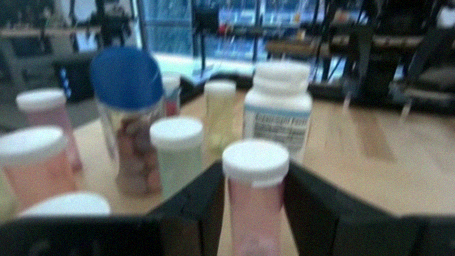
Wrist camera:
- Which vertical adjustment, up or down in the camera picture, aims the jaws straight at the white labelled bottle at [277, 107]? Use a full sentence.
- For pointing at the white labelled bottle at [277, 107], the required shift in the wrist image is up.
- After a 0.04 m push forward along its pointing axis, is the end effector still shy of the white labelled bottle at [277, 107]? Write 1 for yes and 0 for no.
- 1
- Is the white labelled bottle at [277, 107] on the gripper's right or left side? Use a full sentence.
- To line up with the white labelled bottle at [277, 107], the gripper must shift right.
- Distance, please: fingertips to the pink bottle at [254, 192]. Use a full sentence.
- From the fingertips, the distance to the pink bottle at [254, 192] comes to 0.025 m.
